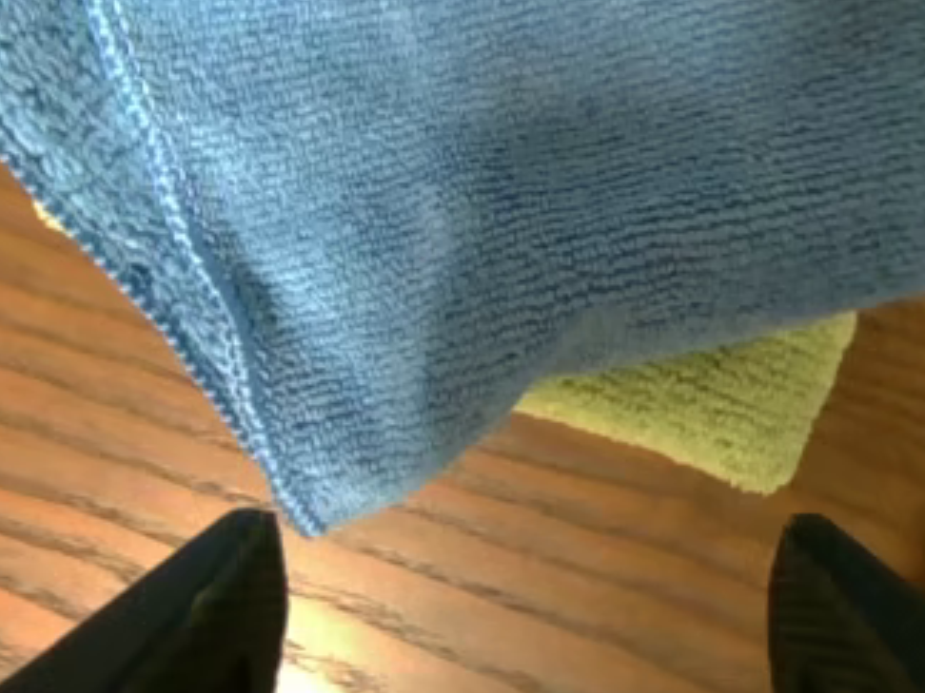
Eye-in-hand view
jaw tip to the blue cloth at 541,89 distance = 6.8 cm
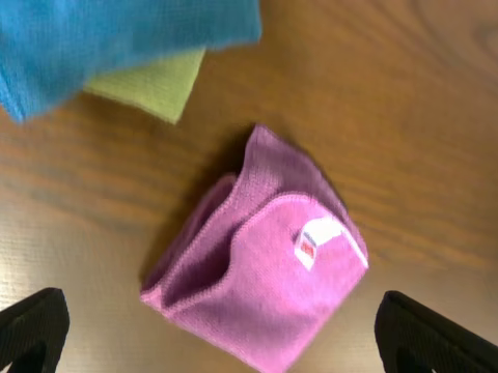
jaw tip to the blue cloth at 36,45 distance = 12.7 cm
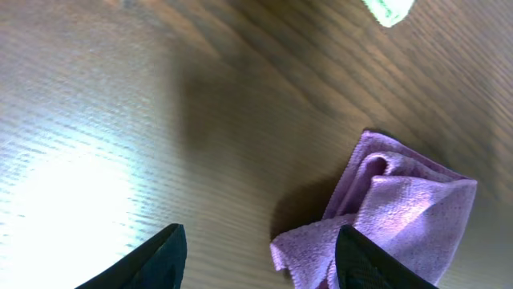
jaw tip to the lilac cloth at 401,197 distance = 13.7 cm
